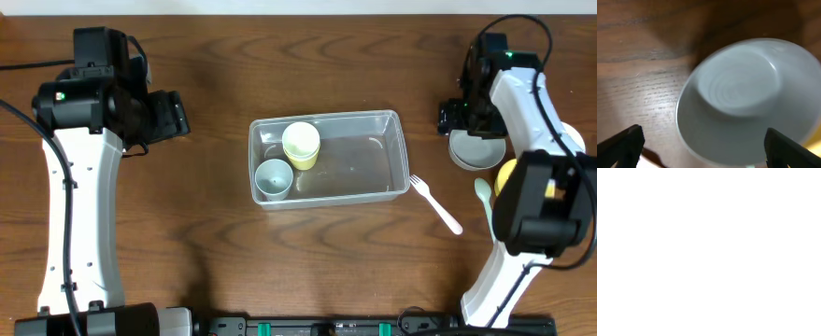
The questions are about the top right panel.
aligned with the pale bowl located at (750, 98) within 2 cm? Yes or no? no
What forward advance puts the fingertips level with the pale bowl located at (750, 98)? Give it in centimetres. No need to be exact. 7 cm
